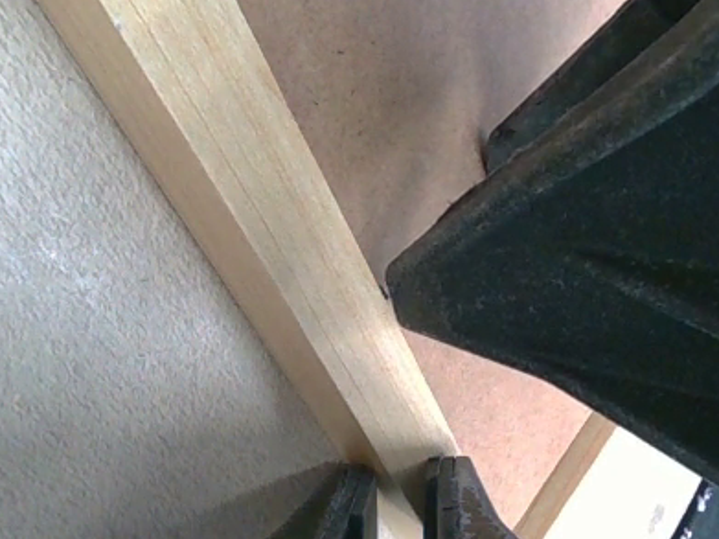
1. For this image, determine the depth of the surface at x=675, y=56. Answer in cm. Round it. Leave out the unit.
7
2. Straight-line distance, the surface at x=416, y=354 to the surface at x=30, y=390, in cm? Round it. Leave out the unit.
7
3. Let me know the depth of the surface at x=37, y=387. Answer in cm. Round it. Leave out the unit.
11
